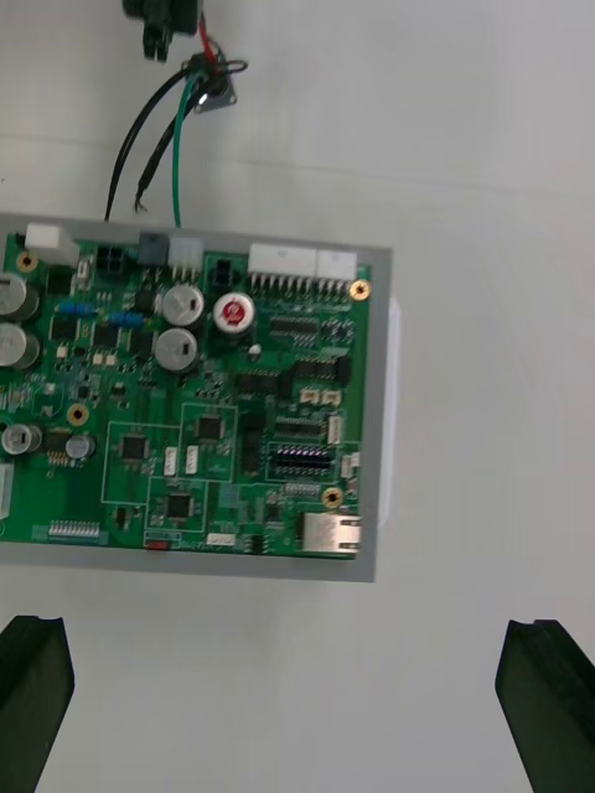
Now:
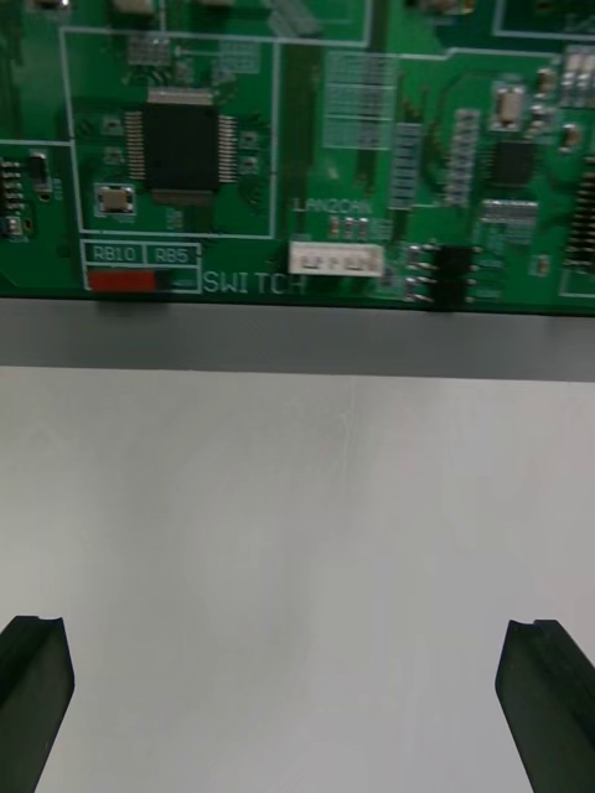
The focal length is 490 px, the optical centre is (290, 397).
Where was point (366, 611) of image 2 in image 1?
[276, 770]
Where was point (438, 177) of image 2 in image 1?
[252, 515]
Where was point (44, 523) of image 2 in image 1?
hidden
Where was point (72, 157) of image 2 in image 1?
[146, 508]
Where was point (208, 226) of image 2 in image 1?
[184, 528]
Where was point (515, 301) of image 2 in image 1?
[280, 552]
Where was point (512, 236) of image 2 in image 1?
[276, 532]
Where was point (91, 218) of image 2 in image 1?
[149, 525]
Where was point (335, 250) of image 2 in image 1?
[221, 536]
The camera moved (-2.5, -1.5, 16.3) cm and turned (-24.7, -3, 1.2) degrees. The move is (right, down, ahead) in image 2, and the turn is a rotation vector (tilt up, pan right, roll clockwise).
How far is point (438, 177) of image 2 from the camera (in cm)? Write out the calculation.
In image 1: (252, 515)
Lens distortion: small
Corrected for the turn = (252, 515) rotated by (24.7, 3, -1.2) degrees = (279, 301)
Parallax in x = 279 − 438 = -159 px
Pixels from centre = 279 − 290 = -11 px
Depth = (focal length × move right − pixels from centre × move ahead) / parallax = (490 × (-2.5) − (-11) × 16.3) / (-159) = (-1225 − (-179.3)) / (-159) = -1045.7 / (-159) = 6.6 cm
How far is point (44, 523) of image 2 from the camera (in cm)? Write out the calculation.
In image 1: hidden, so can't triangulate
Depth ≈ 23.0 cm
